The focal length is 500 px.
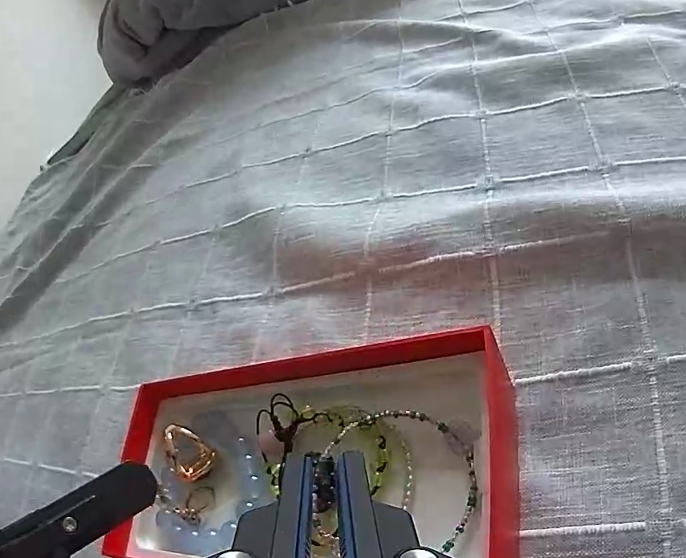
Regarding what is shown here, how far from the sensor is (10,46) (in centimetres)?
128.5

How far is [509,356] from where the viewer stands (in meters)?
0.221

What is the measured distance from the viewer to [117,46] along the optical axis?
0.687 m

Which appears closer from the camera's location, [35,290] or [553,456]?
[553,456]

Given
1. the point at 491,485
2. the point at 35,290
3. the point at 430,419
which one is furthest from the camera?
the point at 35,290

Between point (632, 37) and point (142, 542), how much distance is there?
0.474 metres

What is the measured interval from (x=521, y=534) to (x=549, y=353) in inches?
3.25

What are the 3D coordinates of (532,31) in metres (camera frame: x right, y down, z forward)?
(0.167, -0.224, 0.380)

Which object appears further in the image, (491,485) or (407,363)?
(407,363)

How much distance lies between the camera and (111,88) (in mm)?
936

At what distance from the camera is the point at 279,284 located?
0.321m

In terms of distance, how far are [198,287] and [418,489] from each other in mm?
250

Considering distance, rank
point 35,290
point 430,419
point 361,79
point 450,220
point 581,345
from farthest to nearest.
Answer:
point 35,290, point 361,79, point 450,220, point 581,345, point 430,419

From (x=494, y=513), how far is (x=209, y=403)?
0.147m

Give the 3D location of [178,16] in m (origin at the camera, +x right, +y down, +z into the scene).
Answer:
(-0.241, -0.406, 0.648)

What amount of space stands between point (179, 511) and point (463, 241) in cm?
19.6

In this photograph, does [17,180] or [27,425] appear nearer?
[27,425]

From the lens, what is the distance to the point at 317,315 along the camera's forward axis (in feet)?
0.947

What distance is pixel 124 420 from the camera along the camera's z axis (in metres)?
0.313

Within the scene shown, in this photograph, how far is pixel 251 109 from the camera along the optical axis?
20.15 inches

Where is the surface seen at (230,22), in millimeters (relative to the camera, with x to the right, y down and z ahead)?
(-166, -398, 675)

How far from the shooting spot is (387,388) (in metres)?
0.191

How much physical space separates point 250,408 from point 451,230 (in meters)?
0.140
